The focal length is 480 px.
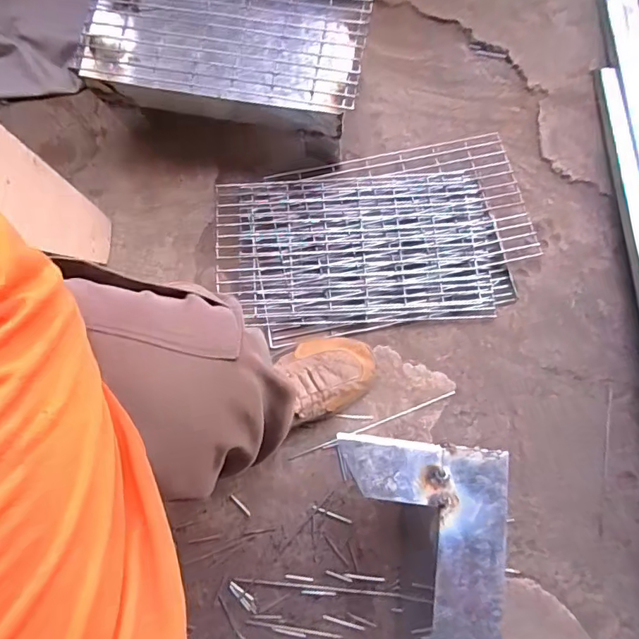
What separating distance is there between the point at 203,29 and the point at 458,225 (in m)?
0.462

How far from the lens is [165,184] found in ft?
2.577

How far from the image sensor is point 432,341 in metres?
0.723

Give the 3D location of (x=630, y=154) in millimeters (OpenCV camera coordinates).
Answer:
(497, -265, 772)

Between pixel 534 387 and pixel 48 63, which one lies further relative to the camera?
pixel 48 63

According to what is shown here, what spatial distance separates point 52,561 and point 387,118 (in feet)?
2.671

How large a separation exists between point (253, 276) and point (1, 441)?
0.584 m

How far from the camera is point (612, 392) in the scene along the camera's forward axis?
694 millimetres

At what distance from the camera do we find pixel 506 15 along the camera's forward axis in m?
0.877

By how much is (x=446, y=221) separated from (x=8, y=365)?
26.88 inches

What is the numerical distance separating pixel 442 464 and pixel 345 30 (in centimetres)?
57.9

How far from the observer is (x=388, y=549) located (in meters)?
0.654

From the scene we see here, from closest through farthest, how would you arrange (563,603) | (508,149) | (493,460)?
(493,460) → (563,603) → (508,149)

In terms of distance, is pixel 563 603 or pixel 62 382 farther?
pixel 563 603

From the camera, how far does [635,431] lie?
682 millimetres

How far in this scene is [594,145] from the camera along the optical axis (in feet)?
2.576

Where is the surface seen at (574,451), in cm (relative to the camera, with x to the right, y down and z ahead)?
(35.7, 18.4, 67.5)

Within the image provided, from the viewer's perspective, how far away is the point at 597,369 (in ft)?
2.305

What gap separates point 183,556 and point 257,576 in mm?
104

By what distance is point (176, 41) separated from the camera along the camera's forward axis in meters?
0.672

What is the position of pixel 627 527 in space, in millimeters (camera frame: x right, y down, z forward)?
(412, 279, 645)

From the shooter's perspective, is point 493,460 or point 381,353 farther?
point 381,353

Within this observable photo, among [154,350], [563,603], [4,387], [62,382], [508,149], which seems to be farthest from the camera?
[508,149]
